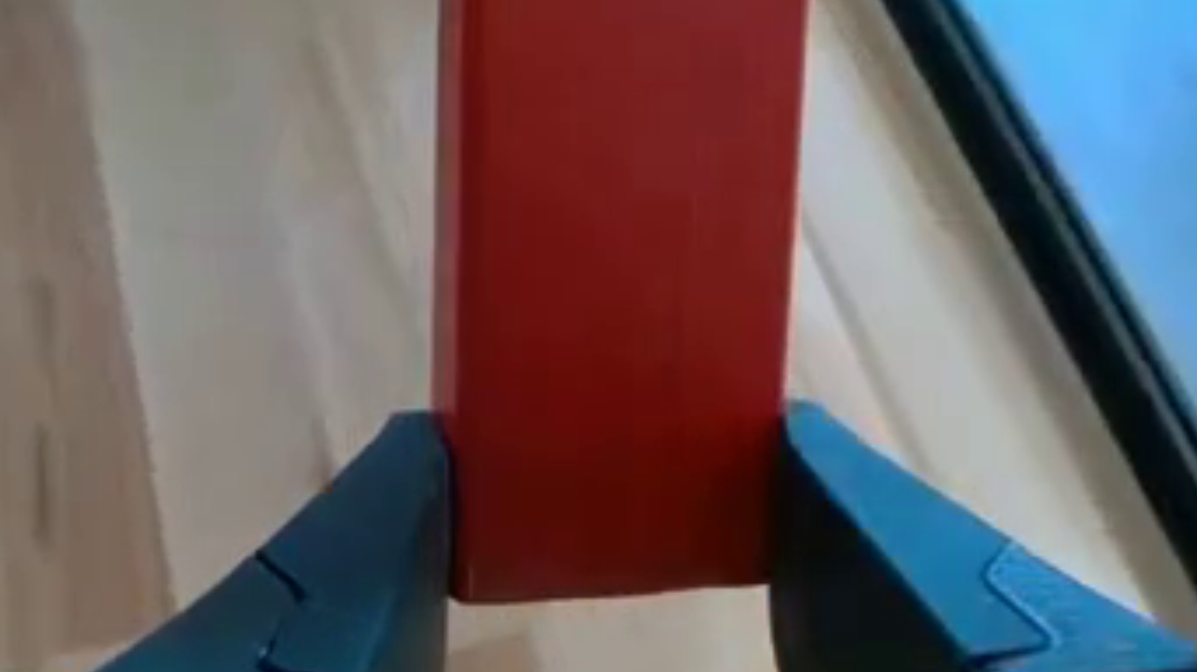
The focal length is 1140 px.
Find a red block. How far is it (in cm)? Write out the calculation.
Pixel: (624, 12)
Opposite edges: (440, 250), (790, 263)
Size in the image = √((790 - 440)² + (263 - 250)²) = 350 px
Real size ≈ 3.1 cm
Depth = focal length · real size / size in the image = 1140 · 3.1 / 350 = 10.1 cm
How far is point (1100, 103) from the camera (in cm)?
219.8
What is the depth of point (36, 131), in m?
0.298
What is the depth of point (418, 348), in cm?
31.1
